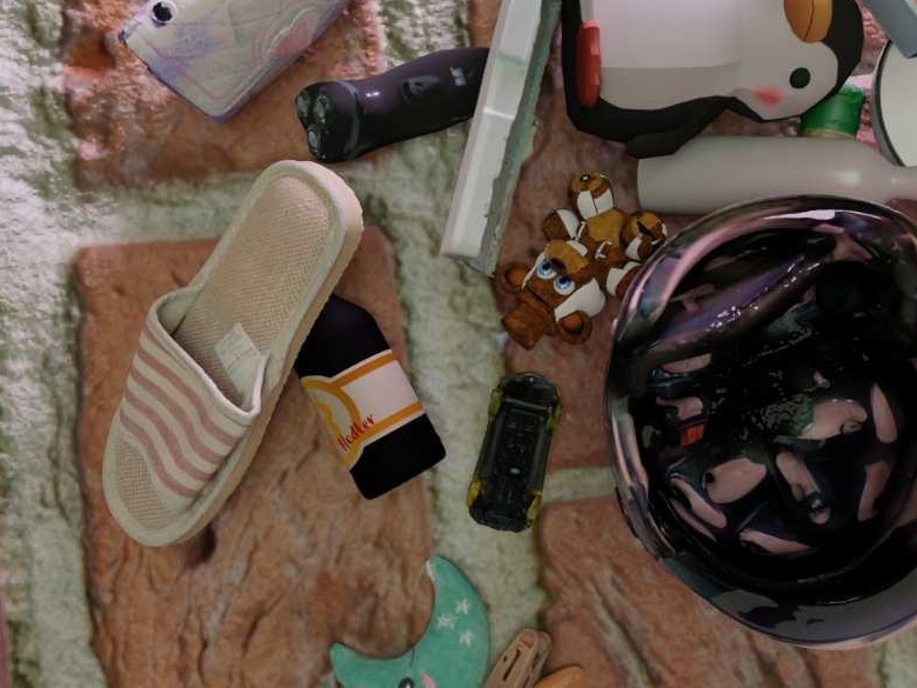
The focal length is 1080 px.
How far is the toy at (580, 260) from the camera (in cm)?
69.5
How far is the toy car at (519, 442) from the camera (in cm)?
70.1
